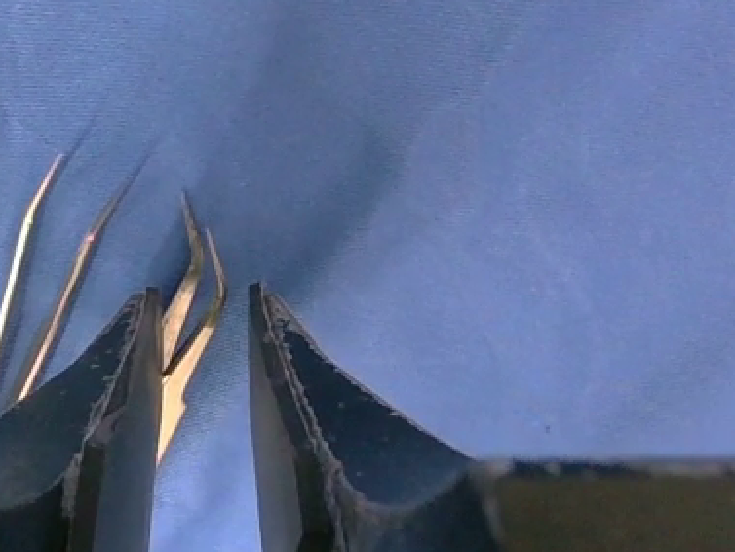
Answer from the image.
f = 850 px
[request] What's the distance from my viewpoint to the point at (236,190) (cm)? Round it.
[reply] That's 14 cm.
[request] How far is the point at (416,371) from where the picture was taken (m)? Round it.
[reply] 0.18 m or so.
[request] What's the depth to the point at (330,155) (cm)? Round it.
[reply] It's about 15 cm away.
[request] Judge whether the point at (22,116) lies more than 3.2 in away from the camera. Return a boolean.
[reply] true
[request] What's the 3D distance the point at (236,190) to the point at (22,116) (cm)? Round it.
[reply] Roughly 4 cm in a straight line.
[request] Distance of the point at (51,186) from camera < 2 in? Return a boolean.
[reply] false
